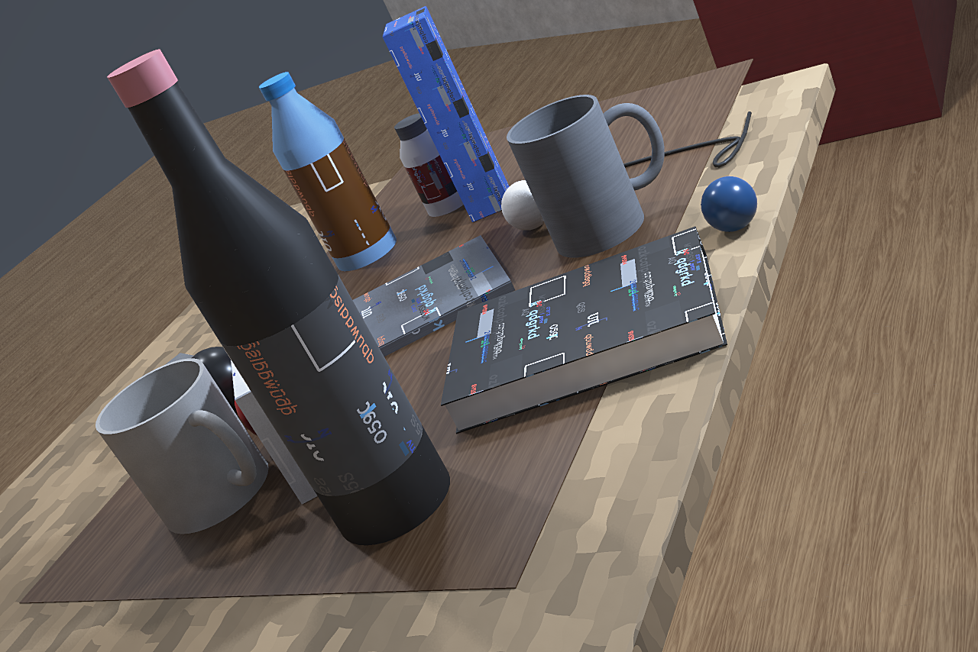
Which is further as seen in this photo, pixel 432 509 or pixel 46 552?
pixel 46 552

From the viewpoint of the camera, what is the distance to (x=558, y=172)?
84.4 cm

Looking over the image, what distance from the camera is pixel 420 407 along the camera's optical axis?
0.786 meters

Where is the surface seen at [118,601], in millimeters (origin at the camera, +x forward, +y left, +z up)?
(738, 244, -182)

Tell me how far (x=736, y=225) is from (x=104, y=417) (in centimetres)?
46.3

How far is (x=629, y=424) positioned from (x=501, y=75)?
442.3 cm

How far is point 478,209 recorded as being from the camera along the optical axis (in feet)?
3.397

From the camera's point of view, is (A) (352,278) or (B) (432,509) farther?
(A) (352,278)

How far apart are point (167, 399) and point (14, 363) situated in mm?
3919

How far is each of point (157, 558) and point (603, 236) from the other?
0.402m

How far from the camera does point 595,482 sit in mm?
629

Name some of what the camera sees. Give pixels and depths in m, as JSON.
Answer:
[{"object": "box", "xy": [446, 112], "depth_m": 0.992}, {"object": "mug", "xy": [583, 172], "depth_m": 0.844}]

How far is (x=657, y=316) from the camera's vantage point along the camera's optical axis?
2.307 feet

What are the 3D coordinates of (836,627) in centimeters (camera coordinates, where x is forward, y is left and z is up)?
(162.5, -50.4, -43.7)

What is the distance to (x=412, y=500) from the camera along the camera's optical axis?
0.659m

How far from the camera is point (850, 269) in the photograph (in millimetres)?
2413

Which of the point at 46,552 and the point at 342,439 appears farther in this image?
the point at 46,552

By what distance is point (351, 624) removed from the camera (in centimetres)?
61.4
